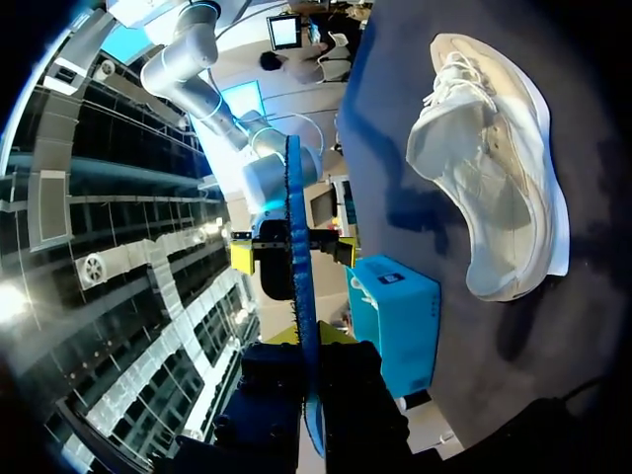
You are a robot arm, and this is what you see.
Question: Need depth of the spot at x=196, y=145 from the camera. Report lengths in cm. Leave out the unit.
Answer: 548.2

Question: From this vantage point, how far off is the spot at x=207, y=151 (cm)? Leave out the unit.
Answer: 161.2

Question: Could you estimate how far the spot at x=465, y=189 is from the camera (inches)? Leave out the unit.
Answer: 6.1

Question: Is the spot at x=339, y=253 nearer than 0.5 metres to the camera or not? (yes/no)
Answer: yes

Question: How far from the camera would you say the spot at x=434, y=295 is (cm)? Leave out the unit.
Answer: 35.6

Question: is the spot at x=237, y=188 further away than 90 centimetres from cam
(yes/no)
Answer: yes

